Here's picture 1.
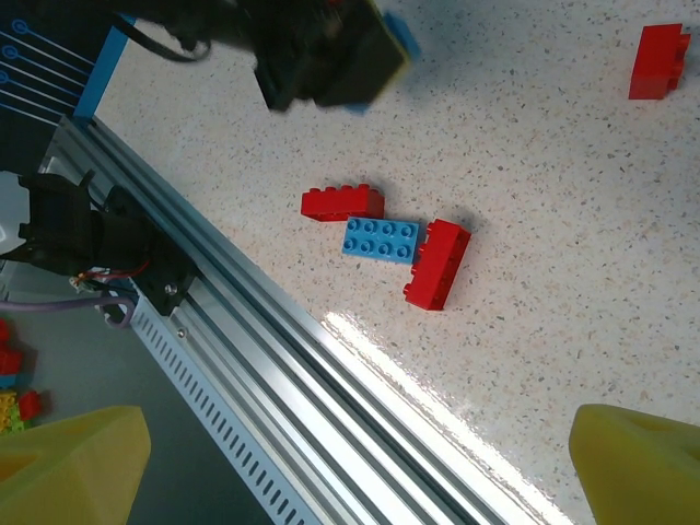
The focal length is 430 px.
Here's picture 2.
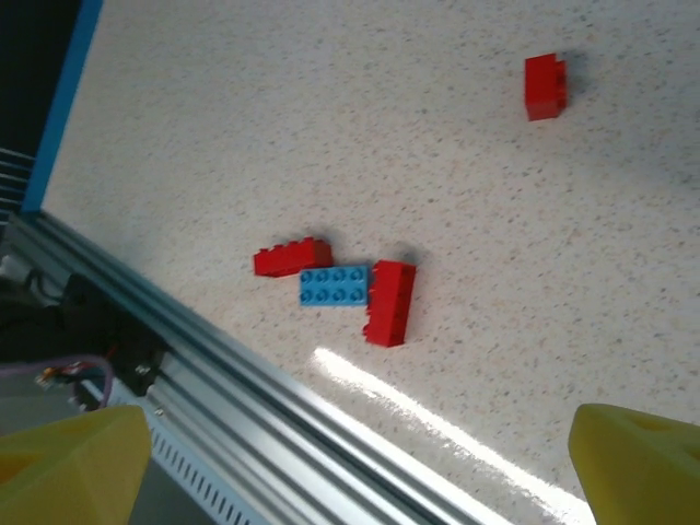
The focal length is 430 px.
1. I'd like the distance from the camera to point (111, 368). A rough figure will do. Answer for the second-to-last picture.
527 millimetres
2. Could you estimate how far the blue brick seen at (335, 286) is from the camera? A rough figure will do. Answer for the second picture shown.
350 millimetres
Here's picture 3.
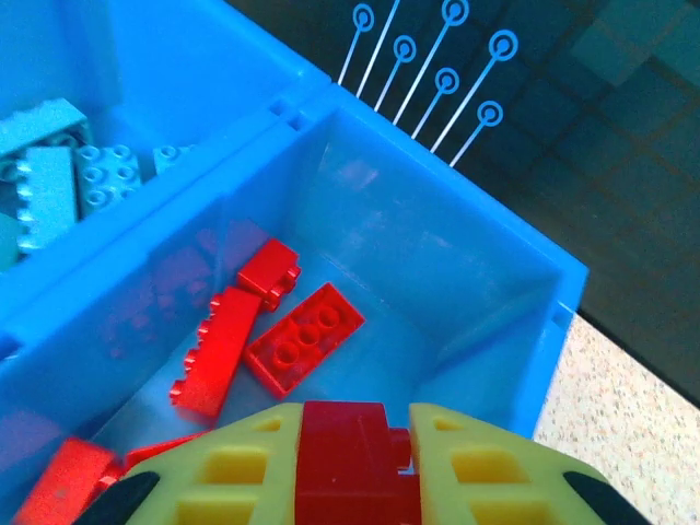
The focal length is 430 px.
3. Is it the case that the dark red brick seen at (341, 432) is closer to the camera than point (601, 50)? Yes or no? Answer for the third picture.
Yes
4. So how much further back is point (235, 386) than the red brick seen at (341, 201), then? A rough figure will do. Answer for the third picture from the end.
75 millimetres
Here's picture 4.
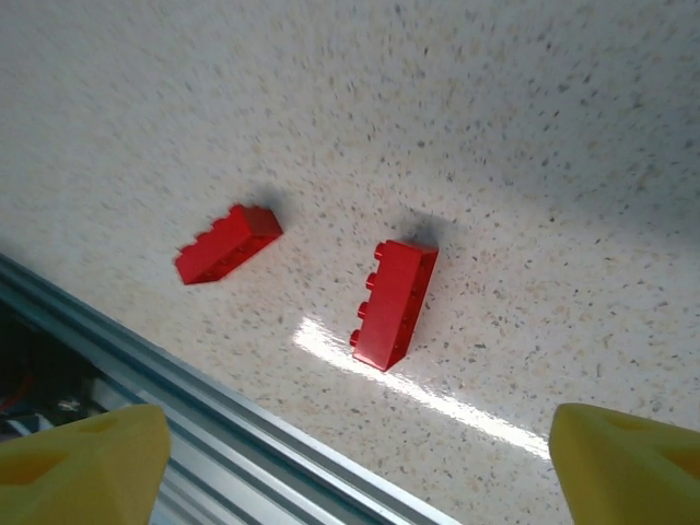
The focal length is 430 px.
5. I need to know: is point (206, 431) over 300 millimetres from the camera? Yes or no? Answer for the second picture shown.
Yes
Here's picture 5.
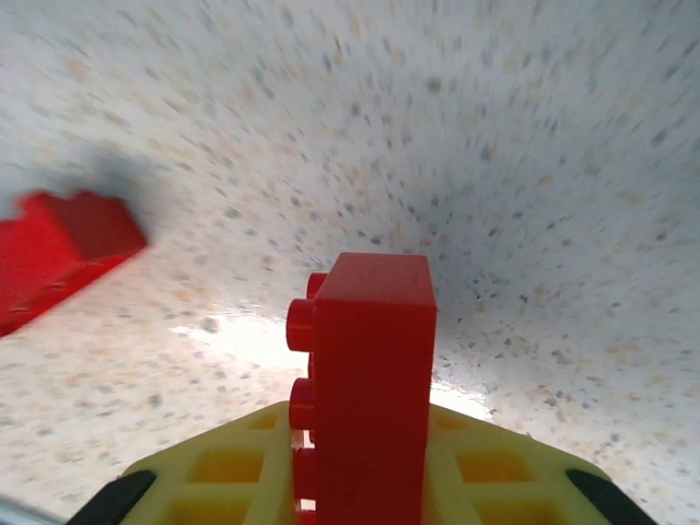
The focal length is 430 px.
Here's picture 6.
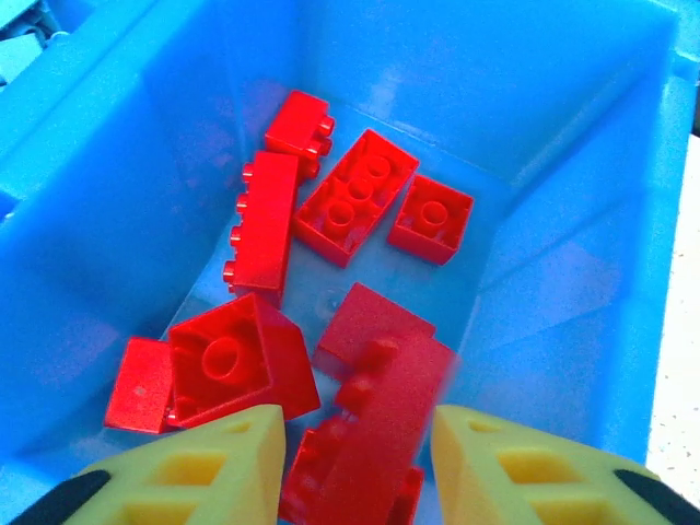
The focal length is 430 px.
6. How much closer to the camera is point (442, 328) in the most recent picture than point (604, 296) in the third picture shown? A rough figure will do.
123 millimetres
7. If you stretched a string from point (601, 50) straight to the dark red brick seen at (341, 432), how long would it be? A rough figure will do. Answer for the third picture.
258 millimetres
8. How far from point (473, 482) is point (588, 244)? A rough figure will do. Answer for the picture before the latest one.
85 millimetres
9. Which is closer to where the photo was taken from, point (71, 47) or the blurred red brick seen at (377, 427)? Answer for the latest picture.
Point (71, 47)
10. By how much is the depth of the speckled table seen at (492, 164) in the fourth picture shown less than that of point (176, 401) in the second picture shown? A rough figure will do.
240 millimetres
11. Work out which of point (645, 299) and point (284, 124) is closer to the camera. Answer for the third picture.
Point (284, 124)
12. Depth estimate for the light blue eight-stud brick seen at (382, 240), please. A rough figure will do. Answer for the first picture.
339 millimetres
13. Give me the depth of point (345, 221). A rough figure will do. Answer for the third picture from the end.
251 millimetres
